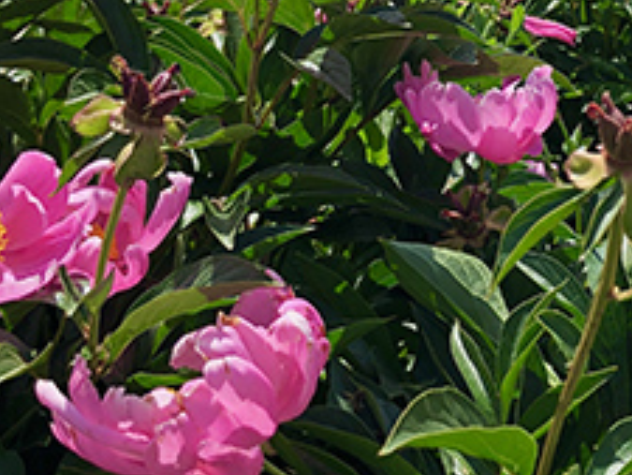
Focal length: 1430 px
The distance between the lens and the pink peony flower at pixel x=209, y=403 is 23.5 inches.
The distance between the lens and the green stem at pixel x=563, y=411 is 24.4 inches.
